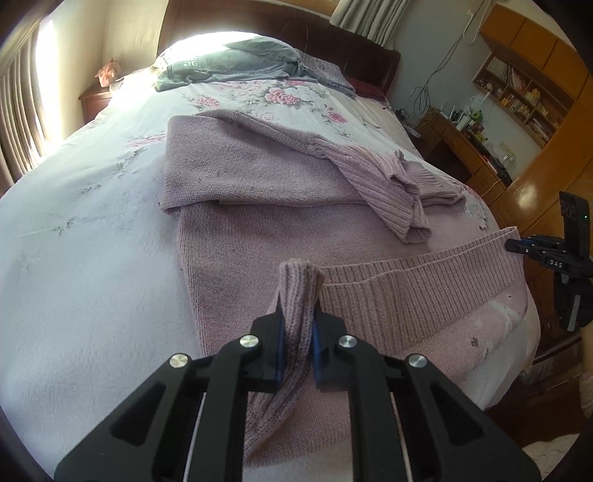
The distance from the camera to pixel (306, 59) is 1110 mm.
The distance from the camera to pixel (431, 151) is 1928 mm.
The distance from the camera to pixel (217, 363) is 63 mm.
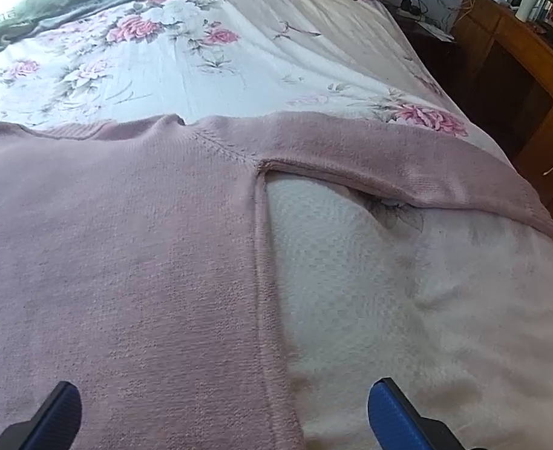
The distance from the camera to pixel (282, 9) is 1037 mm.
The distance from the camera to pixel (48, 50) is 798 mm.
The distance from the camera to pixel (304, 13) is 1059 mm.
